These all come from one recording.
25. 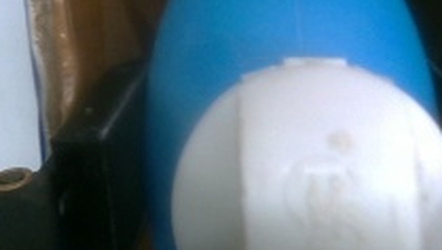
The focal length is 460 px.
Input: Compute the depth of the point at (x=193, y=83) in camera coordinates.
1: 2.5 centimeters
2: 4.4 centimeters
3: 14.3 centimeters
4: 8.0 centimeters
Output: 4
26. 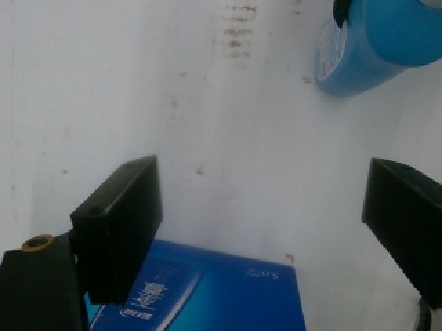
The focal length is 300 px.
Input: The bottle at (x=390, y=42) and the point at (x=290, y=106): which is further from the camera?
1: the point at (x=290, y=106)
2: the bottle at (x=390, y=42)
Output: 1
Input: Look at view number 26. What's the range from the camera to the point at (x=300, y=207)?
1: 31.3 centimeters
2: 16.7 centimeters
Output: 1
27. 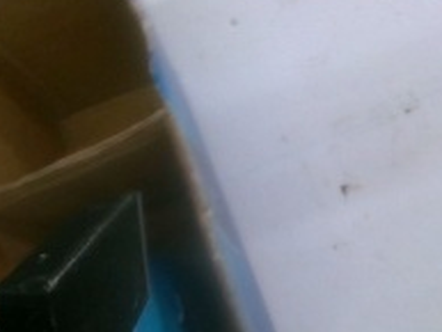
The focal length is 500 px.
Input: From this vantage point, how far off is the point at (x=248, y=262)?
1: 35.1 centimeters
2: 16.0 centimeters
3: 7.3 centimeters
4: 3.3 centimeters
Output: 1
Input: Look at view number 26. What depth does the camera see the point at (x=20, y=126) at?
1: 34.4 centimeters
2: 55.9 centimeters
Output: 1
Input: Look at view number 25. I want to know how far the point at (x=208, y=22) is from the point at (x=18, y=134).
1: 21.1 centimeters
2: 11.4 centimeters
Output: 1
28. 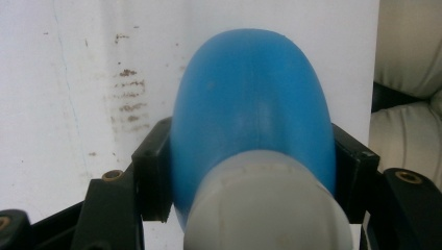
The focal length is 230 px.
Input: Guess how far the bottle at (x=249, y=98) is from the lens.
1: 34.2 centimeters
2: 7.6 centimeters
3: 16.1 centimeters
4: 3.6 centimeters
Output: 2
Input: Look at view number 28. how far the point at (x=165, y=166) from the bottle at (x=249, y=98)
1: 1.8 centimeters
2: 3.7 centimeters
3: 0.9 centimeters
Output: 2
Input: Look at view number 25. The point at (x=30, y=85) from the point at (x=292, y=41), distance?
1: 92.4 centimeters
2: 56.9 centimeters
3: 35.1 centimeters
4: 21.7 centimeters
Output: 4
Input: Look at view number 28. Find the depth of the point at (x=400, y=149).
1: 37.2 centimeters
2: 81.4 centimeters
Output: 1
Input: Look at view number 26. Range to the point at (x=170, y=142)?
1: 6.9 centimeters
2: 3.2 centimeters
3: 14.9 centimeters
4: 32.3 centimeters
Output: 4
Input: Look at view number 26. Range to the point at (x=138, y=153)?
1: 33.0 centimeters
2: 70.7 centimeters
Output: 1
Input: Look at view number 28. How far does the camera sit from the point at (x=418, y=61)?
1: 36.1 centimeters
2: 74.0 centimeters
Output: 1
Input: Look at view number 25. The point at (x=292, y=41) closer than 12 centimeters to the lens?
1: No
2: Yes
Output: 2
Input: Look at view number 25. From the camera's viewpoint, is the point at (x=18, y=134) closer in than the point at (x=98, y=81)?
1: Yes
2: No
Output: 2
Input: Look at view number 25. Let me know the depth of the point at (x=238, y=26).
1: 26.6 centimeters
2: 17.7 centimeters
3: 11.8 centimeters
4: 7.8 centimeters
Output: 4
